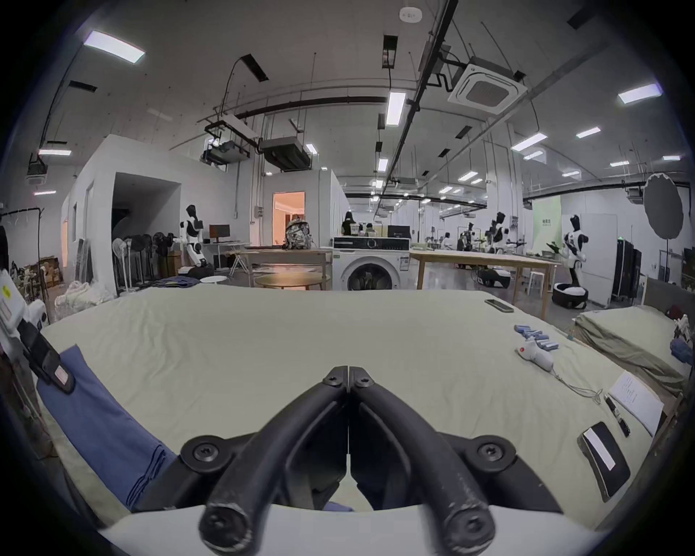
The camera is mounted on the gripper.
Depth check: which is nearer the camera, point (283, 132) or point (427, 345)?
point (427, 345)
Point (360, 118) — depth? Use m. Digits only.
5.784
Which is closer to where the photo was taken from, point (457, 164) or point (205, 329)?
point (205, 329)
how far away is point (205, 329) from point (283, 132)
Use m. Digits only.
8.329
